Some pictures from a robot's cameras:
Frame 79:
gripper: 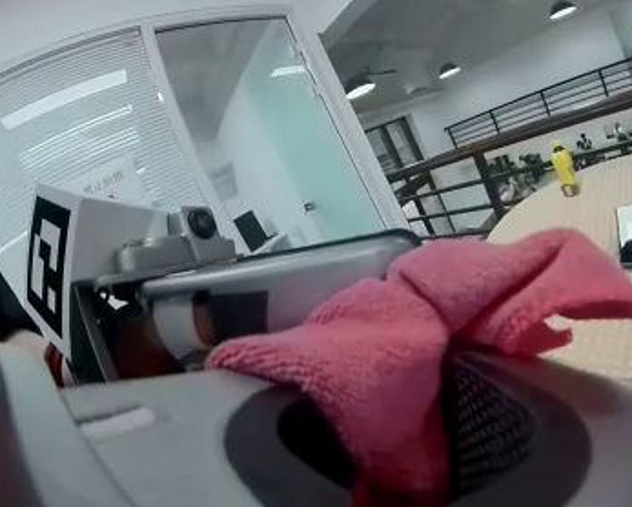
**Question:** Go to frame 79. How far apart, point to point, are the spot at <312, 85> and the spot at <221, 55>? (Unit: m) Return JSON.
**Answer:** {"value_m": 0.79}

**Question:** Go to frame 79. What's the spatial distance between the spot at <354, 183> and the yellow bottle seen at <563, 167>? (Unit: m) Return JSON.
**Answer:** {"value_m": 1.83}

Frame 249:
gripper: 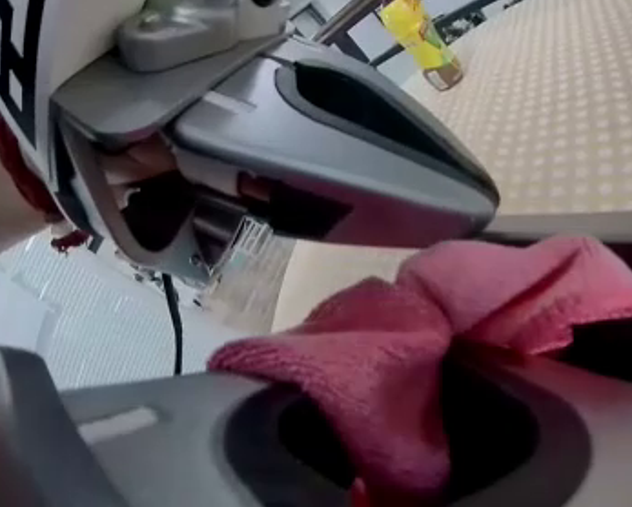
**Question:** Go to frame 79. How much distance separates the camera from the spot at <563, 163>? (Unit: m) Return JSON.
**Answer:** {"value_m": 0.78}

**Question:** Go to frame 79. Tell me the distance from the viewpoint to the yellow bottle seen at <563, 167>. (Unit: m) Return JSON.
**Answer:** {"value_m": 0.80}

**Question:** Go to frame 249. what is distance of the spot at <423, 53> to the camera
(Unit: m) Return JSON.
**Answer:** {"value_m": 0.39}

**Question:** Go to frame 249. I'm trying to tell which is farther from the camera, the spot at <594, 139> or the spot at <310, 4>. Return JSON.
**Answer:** {"value": "spot at <310, 4>"}

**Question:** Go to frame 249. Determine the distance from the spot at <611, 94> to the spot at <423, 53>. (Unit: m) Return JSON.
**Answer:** {"value_m": 0.34}

